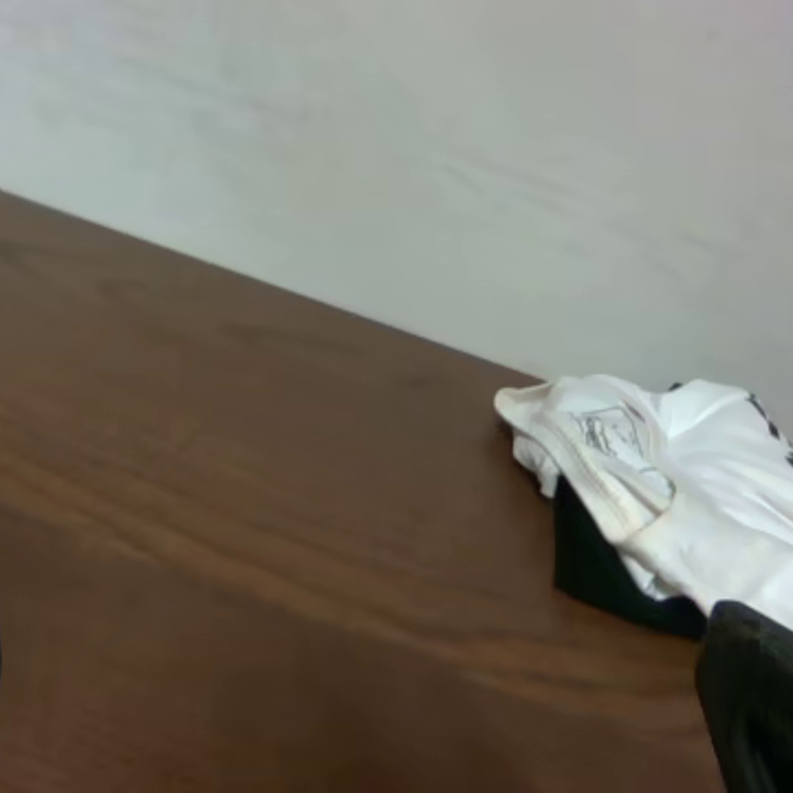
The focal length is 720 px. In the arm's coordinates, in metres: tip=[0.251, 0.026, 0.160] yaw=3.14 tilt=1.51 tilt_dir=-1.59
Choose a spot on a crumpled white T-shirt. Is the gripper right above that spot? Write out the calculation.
Crumpled white T-shirt: pixel (752, 518)
Where the gripper would land: below the image
Gap right in the image ≈ 0.258 m
Gap up in the image ≈ 0.250 m
Image right, in the arm's axes = (cos(yaw), sin(yaw)) = (cos(3.14), sin(3.14)) = (-1.000, 0.002)
Image up, in the arm's axes = (-sin(yaw), cos(yaw)) = (-0.002, -1.000)
Move = gap right × image right + gap up × image up = 0.258 × (-1.000, 0.002) + 0.250 × (-0.002, -1.000) = (-0.259, -0.249) m
Target = tip + move = (0.251, 0.026) + (-0.259, -0.249) = (-0.008, -0.223) m
Length of the move = √((-0.259)² + (-0.249)²) = 0.359 m
Lined up (within 0.02 m)? 0.359 ≥ 0.02, so no
